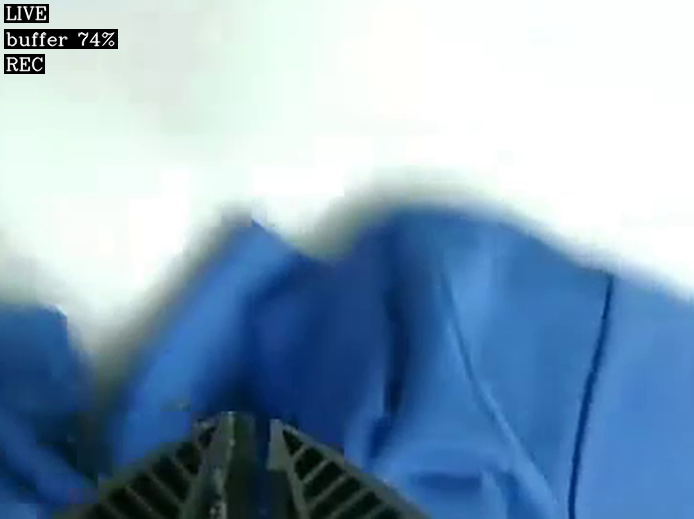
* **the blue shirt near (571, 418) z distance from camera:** 18 cm
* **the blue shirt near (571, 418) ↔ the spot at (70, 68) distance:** 12 cm
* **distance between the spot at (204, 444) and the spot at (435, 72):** 9 cm
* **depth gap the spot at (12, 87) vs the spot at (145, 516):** 6 cm
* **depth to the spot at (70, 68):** 17 cm
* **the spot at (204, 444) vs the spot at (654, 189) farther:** the spot at (654, 189)
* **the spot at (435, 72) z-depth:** 18 cm
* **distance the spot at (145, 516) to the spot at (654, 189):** 13 cm
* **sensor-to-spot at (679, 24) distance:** 18 cm
